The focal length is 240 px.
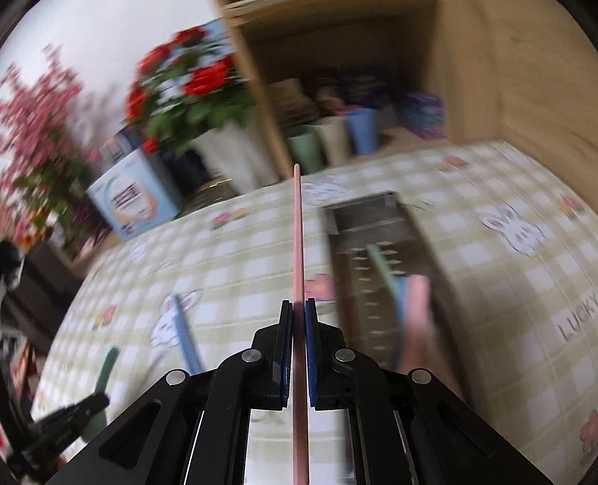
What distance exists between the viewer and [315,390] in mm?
67

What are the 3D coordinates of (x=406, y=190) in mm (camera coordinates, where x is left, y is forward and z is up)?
(-168, 347, 83)

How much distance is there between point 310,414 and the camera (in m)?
0.159

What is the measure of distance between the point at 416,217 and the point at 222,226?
1.082 ft

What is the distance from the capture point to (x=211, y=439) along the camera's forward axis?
4.2cm

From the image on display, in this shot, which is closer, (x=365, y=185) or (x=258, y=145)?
(x=365, y=185)

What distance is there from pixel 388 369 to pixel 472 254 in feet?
0.523

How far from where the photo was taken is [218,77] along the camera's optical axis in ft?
1.002

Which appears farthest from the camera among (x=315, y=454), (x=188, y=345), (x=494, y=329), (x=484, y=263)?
(x=188, y=345)

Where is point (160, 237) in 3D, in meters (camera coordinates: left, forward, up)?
(0.326, 0.505, 0.015)

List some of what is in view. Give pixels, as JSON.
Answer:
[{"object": "pink chopstick", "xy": [298, 234]}]

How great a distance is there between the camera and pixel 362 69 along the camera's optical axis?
0.556 metres

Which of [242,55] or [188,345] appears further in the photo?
[242,55]

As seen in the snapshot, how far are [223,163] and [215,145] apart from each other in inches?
1.96

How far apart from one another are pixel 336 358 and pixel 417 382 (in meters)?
0.029

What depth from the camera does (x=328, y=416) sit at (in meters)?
0.154

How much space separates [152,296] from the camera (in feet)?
1.129

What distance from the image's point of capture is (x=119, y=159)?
61.2 cm
